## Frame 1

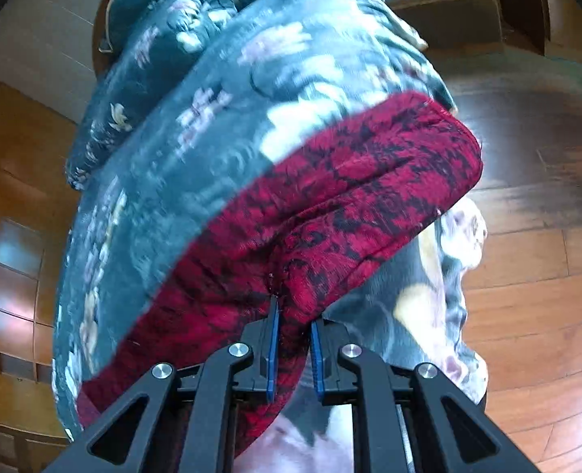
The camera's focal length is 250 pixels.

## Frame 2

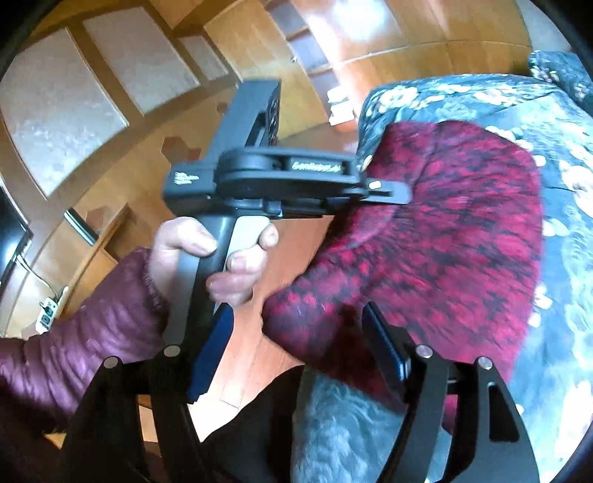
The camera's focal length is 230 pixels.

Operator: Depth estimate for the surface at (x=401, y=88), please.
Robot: 66.9 cm
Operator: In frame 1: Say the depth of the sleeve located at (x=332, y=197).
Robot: 12.9 cm
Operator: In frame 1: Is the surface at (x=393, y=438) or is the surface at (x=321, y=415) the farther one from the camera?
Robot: The surface at (x=321, y=415)
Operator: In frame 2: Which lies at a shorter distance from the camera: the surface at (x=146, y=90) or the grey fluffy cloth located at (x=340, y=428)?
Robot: The grey fluffy cloth located at (x=340, y=428)
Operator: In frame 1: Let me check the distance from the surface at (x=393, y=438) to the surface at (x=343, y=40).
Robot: 31.4 cm
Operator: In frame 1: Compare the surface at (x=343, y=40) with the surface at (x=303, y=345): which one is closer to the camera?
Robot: The surface at (x=303, y=345)
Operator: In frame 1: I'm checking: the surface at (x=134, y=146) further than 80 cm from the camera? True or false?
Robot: False
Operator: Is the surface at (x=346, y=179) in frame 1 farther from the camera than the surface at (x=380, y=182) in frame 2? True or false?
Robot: False
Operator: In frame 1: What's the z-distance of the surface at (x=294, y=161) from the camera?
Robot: 14.7 cm
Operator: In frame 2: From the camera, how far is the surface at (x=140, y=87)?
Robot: 118.0 cm
